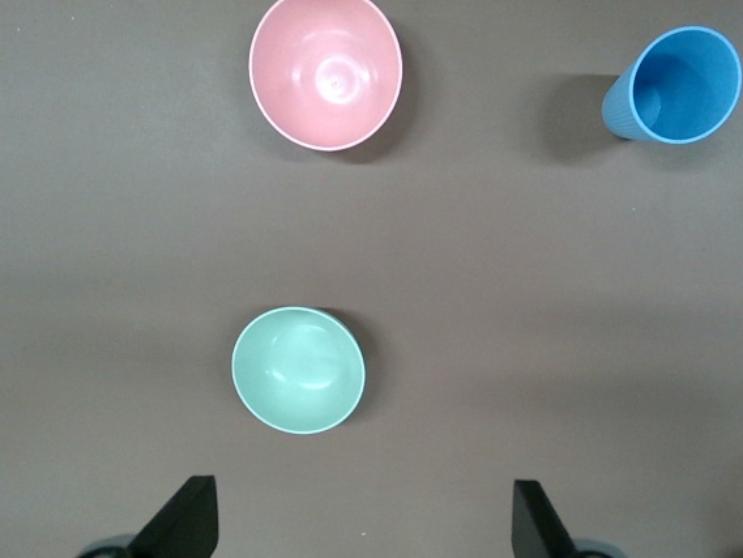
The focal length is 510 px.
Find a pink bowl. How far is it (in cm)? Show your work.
Position in the image: (325, 59)
Edge pixels: (250, 70), (401, 70)
Span in pixels = 401 - 250 = 151 px
Actual span ~ 13.5 cm
Depth = focal length * actual span / span in pixels = 510 * 13.5 / 151 = 45.6 cm
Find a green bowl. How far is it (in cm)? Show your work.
Position in the image: (297, 360)
Edge pixels: (233, 370), (364, 370)
Span in pixels = 364 - 233 = 131 px
Actual span ~ 13.6 cm
Depth = focal length * actual span / span in pixels = 510 * 13.6 / 131 = 52.9 cm
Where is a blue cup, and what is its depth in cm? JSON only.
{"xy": [677, 94], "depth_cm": 44.9}
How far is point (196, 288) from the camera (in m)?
0.547
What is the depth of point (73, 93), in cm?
50.7
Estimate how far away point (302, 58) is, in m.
0.471
